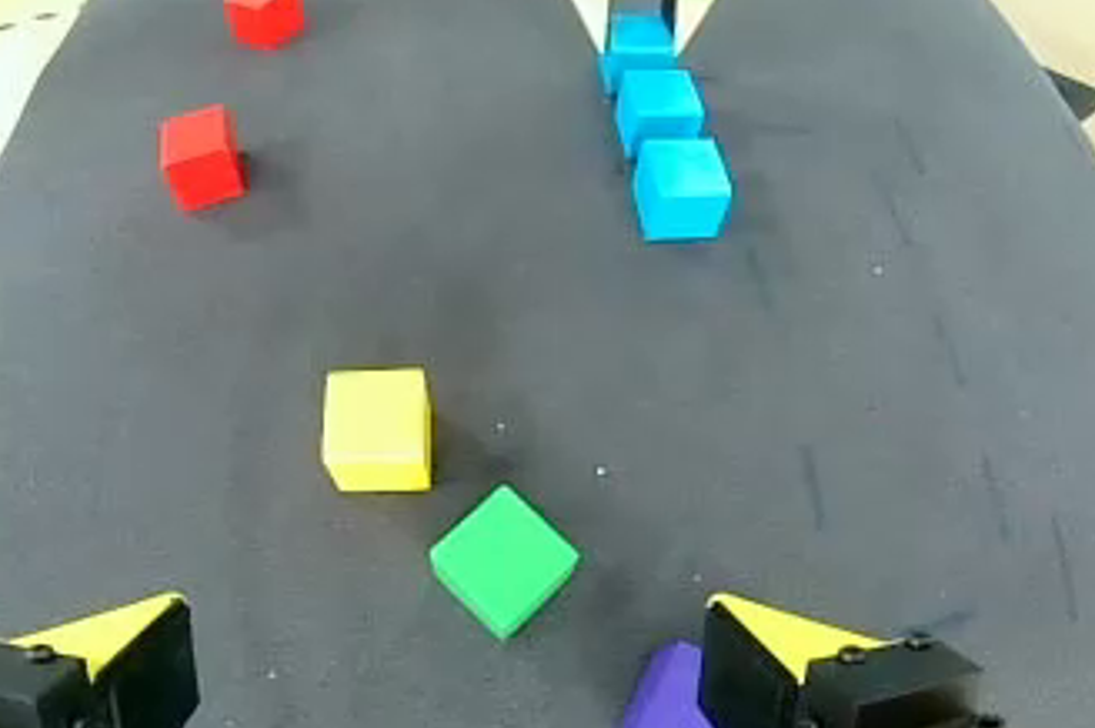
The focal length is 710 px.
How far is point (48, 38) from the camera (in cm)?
171.1
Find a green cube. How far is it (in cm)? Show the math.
Location: (505, 559)
Endpoints: (464, 521), (547, 604)
Size in the image = √((547 − 464)² + (604 − 521)²) = 117 px
Actual size ≈ 3.2 cm
Depth = focal length × actual size ÷ size in the image = 710 × 3.2 ÷ 117 = 19.4 cm
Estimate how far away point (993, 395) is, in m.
0.235
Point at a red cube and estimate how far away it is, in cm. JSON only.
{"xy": [201, 165], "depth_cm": 27.5}
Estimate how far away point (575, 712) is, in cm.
19.3
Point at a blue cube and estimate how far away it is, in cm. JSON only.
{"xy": [686, 185], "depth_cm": 25.1}
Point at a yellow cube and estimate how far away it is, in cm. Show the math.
Location: (372, 409)
Endpoints: (325, 430), (428, 430)
Size in the image = 428 − 325 = 103 px
Actual size ≈ 3.1 cm
Depth = focal length × actual size ÷ size in the image = 710 × 3.1 ÷ 103 = 21.4 cm
